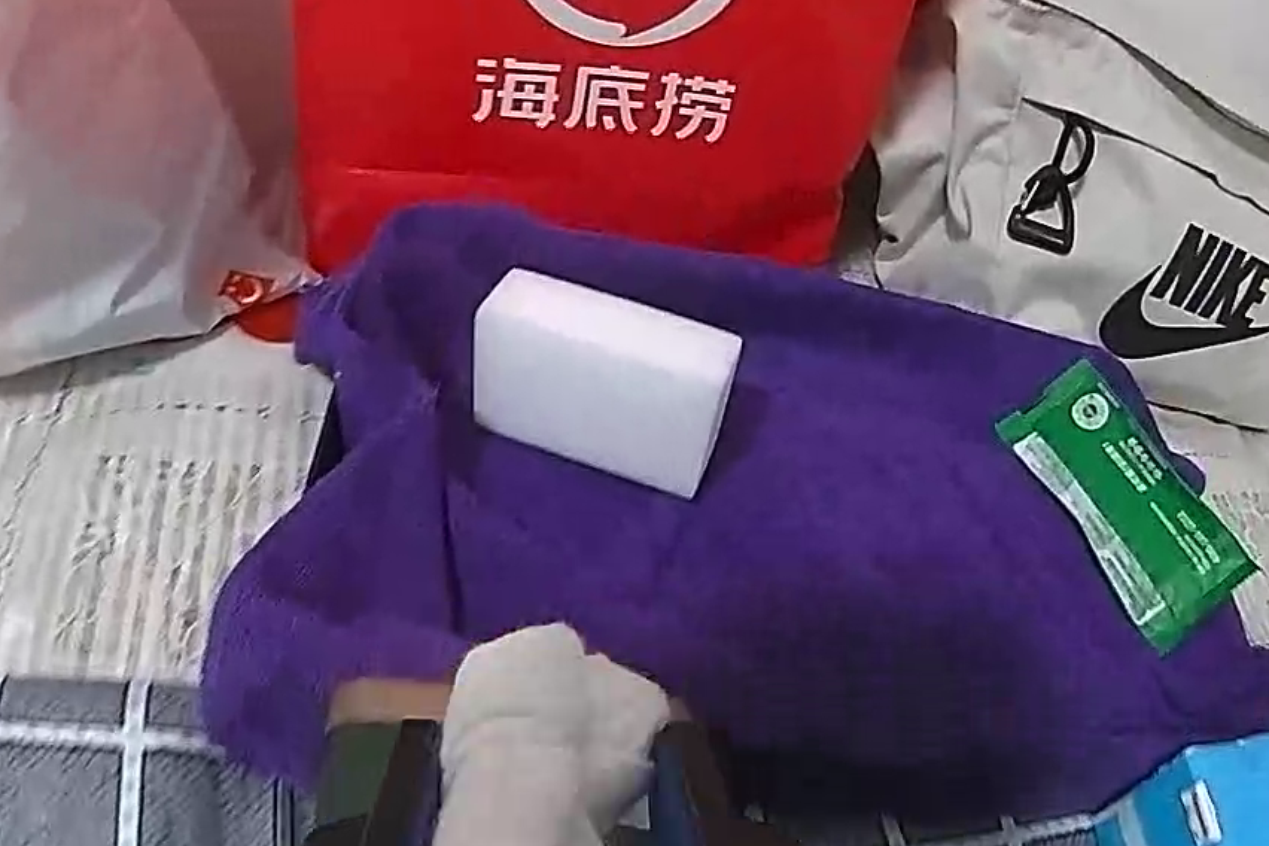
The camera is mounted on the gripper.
right or left: to end up in the horizontal centre of the frame, which way does the beige Nike bag at pixel (1129, 212) move?
left
To bring the white sponge block at pixel (606, 382) to the beige Nike bag at pixel (1129, 212), should the robot move it toward the left or the right side of the image?
right
Against the white sponge block at pixel (606, 382), is the green packet positioned right or left in this shot?
right
Which horizontal direction in the frame leads the purple towel at pixel (787, 554) to the beige Nike bag at pixel (1129, 212)?
right
If someone slid the white sponge block at pixel (606, 382) over to the purple towel at pixel (787, 554), would it travel up or down in the frame?
down
